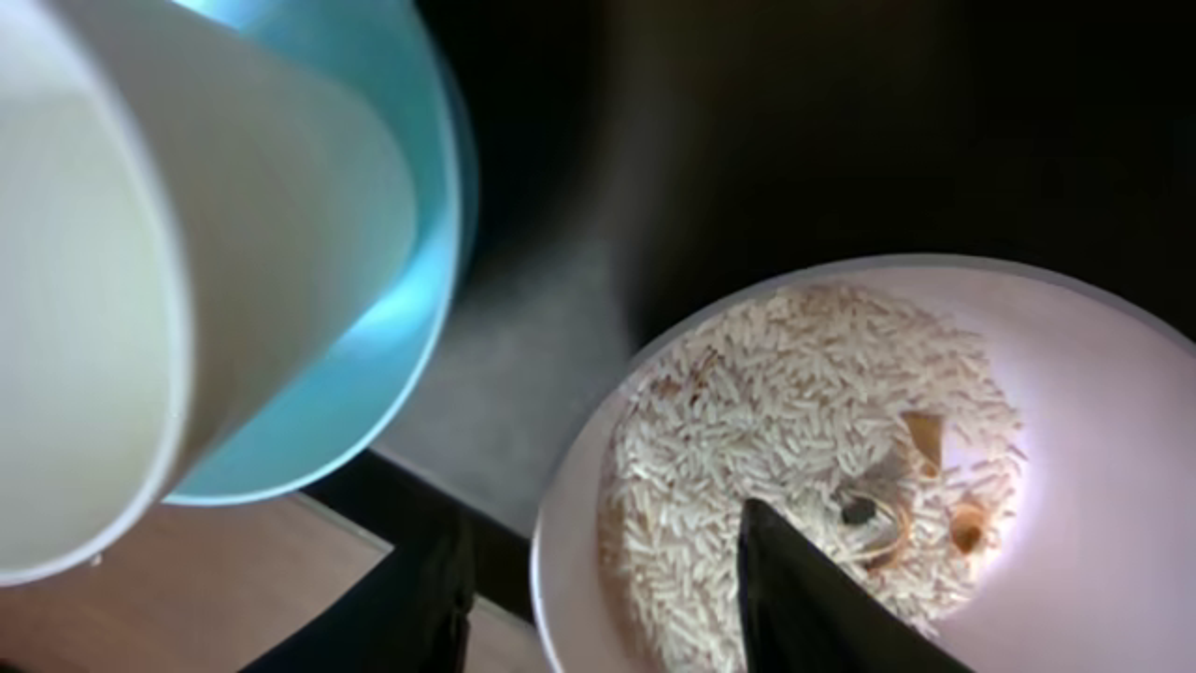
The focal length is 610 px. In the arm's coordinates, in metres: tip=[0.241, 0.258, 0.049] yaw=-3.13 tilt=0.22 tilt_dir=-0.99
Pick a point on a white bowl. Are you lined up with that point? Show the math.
White bowl: at (1081, 606)
Going straight down, the gripper lands at: (617, 434)
Offset right in the image ≈ 0.100 m
Offset up in the image ≈ -0.029 m
Image right, in the arm's axes = (cos(yaw), sin(yaw)) = (cos(-3.13), sin(-3.13)) = (-1.000, -0.012)
Image up, in the arm's axes = (-sin(yaw), cos(yaw)) = (0.012, -1.000)
Move = offset right × image right + offset up × image up = 0.100 × (-1.000, -0.012) + (-0.029) × (0.012, -1.000) = (-0.100, 0.028) m
New position = tip + move = (0.241, 0.258) + (-0.100, 0.028) = (0.141, 0.286) m
Length of the move = √((-0.100)² + 0.028²) = 0.104 m
Lined up (within 0.02 m)? 0.104 ≥ 0.02, so no
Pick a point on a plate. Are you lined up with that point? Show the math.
Plate: at (363, 40)
Going straight down, the gripper lands at: (617, 434)
Offset right in the image ≈ -0.056 m
Offset up in the image ≈ 0.087 m
Image right, in the arm's axes = (cos(yaw), sin(yaw)) = (cos(-3.13), sin(-3.13)) = (-1.000, -0.012)
Image up, in the arm's axes = (-sin(yaw), cos(yaw)) = (0.012, -1.000)
Move = offset right × image right + offset up × image up = -0.056 × (-1.000, -0.012) + 0.087 × (0.012, -1.000) = (0.057, -0.086) m
New position = tip + move = (0.241, 0.258) + (0.057, -0.086) = (0.298, 0.172) m
Length of the move = √(0.057² + (-0.086)²) = 0.103 m
Lined up (within 0.02 m)? 0.103 ≥ 0.02, so no
